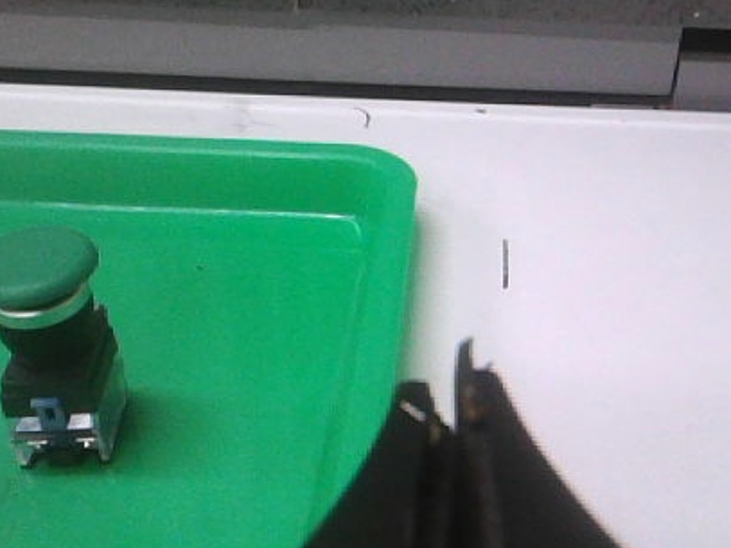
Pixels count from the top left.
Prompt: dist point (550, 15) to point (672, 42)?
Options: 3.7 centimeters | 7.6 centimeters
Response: 7.6 centimeters

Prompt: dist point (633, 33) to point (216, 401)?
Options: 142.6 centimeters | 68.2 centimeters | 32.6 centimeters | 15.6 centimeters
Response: 32.6 centimeters

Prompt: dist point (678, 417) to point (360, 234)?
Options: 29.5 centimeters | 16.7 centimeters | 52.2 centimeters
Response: 16.7 centimeters

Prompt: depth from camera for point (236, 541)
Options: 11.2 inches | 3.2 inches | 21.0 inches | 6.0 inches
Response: 11.2 inches

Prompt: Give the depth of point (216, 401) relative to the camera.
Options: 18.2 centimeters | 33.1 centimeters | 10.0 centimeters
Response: 33.1 centimeters

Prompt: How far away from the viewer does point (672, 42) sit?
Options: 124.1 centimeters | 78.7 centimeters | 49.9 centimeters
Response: 49.9 centimeters

